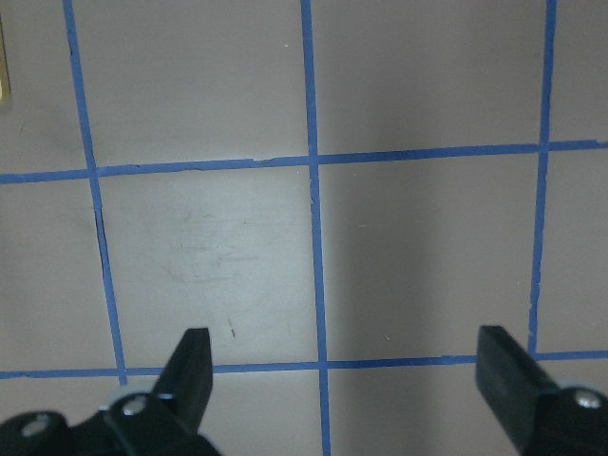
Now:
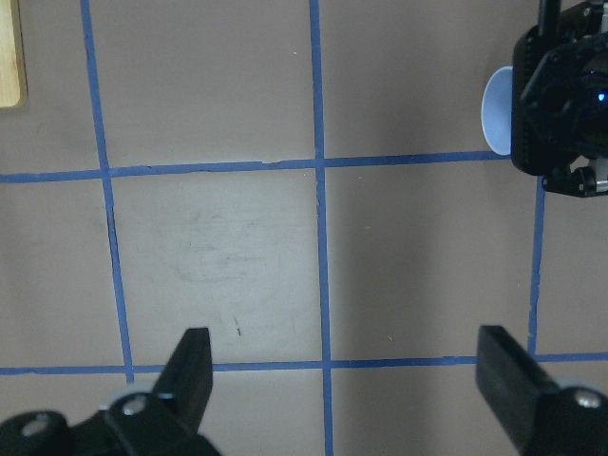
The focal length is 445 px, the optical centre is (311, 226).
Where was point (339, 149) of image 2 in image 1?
[333, 145]
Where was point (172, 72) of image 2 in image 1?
[159, 67]
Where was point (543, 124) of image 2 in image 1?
moved
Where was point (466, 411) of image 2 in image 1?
[466, 411]
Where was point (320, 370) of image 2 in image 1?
[316, 370]
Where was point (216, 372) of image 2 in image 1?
[214, 373]
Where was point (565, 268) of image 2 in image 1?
[566, 265]
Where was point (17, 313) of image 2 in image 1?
[6, 316]
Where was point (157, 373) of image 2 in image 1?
[150, 376]
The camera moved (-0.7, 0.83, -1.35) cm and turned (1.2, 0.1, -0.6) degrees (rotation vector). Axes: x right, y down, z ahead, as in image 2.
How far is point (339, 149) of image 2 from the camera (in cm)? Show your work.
Same point in image 1: (333, 145)
Lens distortion: small
Without the rotation = (333, 145) rotated by (-1.2, -0.1, 0.6) degrees = (333, 155)
Disparity in x = 333 - 339 = -6 px, too small to triangulate
Depth ≈ 48.0 cm
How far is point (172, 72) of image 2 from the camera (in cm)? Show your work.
Same point in image 1: (159, 67)
Lens distortion: small
Without the rotation = (159, 67) rotated by (-1.2, -0.1, 0.6) degrees = (161, 76)
Disparity in x = 161 - 172 = -11 px
Pixels from centre = 161 - 311 = -150 px
Depth = (focal length · move right - pixels from centre · move ahead) / disparity = (445 · (-0.7) - (-150) · (-1.35)) / (-11) = (-311.5 - 202.5) / (-11) = -514 / (-11) = 46.7 cm
